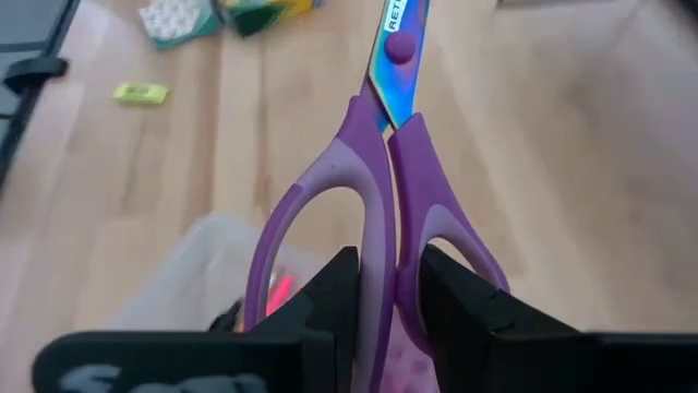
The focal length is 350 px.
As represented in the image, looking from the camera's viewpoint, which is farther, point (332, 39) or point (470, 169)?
point (332, 39)

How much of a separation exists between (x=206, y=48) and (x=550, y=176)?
1.220 ft

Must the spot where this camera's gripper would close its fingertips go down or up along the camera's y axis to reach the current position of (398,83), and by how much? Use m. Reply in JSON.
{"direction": "up", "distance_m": 0.052}

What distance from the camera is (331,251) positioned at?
26.7 cm

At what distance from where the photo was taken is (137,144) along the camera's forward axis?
0.32 metres

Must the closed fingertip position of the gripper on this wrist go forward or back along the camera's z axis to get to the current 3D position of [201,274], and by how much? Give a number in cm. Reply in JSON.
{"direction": "forward", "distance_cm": 14.7}

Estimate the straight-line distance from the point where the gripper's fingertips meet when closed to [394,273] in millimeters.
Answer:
15

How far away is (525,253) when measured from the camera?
263mm

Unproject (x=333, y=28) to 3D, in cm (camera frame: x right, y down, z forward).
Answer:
(-2.0, -19.4, 40.3)

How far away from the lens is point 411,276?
0.10 metres

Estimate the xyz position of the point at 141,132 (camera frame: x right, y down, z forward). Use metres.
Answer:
(-0.197, -0.061, 0.329)

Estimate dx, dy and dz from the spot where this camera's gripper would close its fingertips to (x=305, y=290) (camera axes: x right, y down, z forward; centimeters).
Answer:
(-2.0, 0.1, -3.6)

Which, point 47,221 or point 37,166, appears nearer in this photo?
point 47,221

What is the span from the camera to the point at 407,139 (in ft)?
0.33

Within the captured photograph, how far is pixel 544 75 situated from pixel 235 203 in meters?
0.33

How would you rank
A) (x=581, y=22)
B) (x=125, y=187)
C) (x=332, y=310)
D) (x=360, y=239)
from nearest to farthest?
(x=332, y=310) → (x=360, y=239) → (x=125, y=187) → (x=581, y=22)

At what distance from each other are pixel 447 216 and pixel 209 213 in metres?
0.23

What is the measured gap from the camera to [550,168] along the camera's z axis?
0.989ft

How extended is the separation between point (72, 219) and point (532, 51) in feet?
1.53

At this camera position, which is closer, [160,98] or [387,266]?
[387,266]

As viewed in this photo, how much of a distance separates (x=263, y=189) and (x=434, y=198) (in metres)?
0.22

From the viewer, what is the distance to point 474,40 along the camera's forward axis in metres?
0.39

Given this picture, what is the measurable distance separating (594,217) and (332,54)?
0.29m

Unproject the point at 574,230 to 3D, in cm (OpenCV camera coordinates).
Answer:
(17.4, 2.6, 27.2)

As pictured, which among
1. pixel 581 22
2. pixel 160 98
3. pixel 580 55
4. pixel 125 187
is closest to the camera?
pixel 125 187

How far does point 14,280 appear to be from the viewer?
260 mm

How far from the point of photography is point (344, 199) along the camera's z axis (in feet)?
0.95
